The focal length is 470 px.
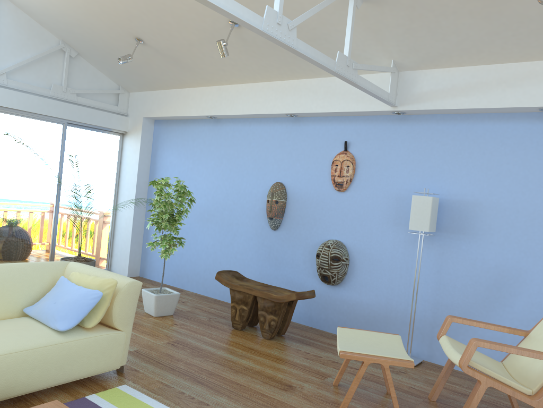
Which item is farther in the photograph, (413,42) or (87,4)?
(87,4)

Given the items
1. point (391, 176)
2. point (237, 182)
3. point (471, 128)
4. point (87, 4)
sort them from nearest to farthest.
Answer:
point (471, 128)
point (391, 176)
point (87, 4)
point (237, 182)

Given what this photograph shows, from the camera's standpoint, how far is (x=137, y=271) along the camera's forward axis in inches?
259

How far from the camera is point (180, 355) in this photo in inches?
146

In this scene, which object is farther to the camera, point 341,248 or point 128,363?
point 341,248

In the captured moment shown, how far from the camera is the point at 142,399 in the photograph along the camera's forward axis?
2839mm

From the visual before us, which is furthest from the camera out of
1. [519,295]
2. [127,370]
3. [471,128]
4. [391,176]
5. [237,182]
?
[237,182]

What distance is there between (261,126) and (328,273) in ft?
6.22

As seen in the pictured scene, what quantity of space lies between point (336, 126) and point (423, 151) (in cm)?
96

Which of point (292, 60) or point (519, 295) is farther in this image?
point (292, 60)

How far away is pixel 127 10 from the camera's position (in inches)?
186

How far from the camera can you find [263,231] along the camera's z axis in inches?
210

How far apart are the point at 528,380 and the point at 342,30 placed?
2936mm

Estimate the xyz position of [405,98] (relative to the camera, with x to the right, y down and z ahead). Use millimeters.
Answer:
(1198, -947, 4208)

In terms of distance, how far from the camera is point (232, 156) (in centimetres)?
568

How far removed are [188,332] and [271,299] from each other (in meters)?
0.82

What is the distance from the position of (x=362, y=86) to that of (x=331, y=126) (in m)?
1.23

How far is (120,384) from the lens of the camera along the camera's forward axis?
3051 mm

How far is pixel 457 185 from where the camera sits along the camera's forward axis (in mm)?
4093

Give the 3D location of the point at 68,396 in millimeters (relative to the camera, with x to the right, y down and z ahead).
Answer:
(-1218, 1151, 2816)

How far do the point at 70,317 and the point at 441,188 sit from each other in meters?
3.15

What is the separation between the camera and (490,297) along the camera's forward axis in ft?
12.8

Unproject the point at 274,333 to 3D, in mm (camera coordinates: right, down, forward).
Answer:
(32, 1187, 4324)
